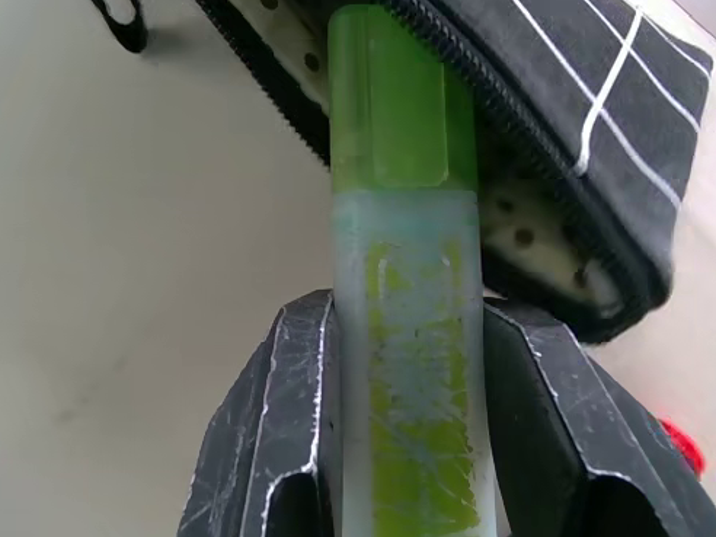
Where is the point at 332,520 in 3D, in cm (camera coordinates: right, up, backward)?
(-0.3, -2.8, -6.6)

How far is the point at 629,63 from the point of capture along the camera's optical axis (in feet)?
0.412

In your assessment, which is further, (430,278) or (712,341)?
(712,341)

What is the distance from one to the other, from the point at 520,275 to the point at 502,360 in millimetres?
36

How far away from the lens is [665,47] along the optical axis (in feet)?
0.489

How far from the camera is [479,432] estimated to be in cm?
8.7

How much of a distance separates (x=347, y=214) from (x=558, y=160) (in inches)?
1.33

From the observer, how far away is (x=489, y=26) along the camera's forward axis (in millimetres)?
90

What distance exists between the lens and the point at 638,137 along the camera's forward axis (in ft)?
0.353

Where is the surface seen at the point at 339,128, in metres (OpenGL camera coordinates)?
(-0.003, 0.024, -0.097)

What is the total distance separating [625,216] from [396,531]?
6.2cm

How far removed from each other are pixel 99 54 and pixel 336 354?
0.127 meters

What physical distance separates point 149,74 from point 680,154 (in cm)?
13.8

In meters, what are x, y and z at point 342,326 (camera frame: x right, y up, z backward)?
(-0.002, -0.009, -0.092)

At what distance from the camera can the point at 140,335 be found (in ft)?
0.470

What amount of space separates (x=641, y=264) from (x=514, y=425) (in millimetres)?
41

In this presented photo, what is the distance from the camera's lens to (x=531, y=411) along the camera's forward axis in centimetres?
7.1

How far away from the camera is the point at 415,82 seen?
0.307ft

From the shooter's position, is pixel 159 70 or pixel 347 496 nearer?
pixel 347 496

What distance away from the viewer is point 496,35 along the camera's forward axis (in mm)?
91

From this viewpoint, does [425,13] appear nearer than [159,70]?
Yes
